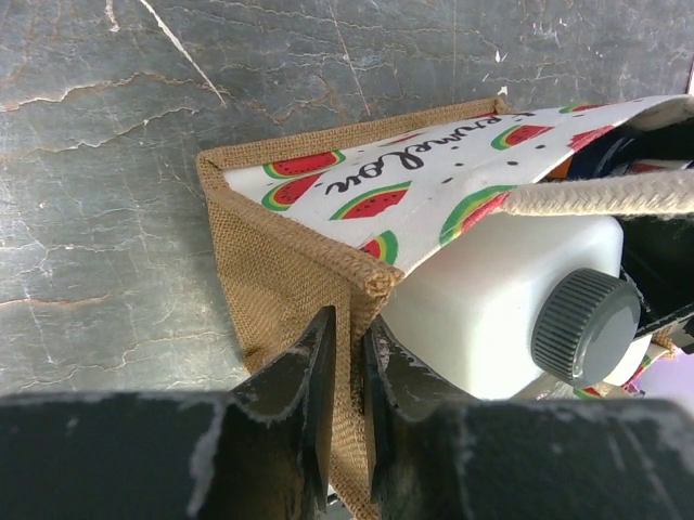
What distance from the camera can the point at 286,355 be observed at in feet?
0.321

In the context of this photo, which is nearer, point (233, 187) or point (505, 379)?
point (505, 379)

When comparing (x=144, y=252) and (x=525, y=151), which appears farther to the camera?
(x=144, y=252)

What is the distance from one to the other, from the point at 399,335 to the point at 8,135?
17.9cm

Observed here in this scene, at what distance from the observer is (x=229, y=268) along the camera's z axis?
22.7 centimetres

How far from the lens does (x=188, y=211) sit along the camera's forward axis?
22.1cm

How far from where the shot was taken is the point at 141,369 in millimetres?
235

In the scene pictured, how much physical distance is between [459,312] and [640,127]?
0.119m

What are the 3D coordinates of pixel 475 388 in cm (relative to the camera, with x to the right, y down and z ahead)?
(3.7, 3.9, 12.9)

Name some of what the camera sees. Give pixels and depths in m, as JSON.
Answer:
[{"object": "grey ribbed cap", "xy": [586, 325], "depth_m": 0.114}, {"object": "canvas bag", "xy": [271, 282], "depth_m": 0.183}]

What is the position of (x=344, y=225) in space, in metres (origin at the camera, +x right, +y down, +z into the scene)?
(-0.003, -0.012, 0.149)

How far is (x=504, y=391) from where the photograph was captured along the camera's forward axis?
0.435 ft

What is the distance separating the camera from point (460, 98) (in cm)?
29.5

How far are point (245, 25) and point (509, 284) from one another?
180 millimetres

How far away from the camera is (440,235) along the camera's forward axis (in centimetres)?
11.9

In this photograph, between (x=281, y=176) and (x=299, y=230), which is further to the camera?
(x=281, y=176)

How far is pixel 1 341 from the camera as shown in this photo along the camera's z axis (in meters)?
0.195

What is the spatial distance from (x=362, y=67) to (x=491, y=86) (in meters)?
0.113
